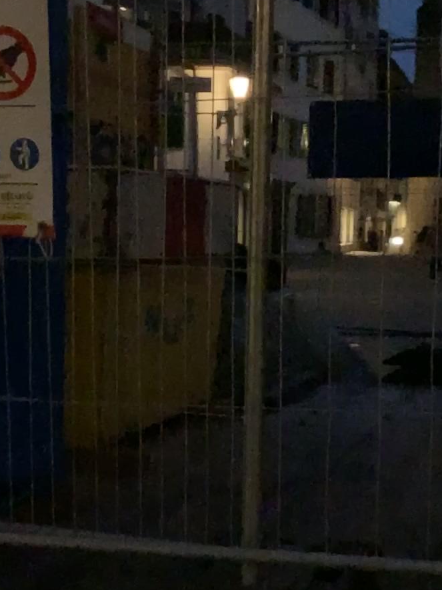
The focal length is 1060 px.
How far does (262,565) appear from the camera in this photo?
82.5 inches

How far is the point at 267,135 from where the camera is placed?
207 centimetres

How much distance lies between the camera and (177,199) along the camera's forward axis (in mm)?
3898

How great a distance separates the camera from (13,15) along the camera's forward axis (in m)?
2.20

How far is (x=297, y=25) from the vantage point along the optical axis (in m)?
2.03

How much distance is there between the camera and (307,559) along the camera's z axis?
6.75 ft

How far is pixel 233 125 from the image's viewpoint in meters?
2.08
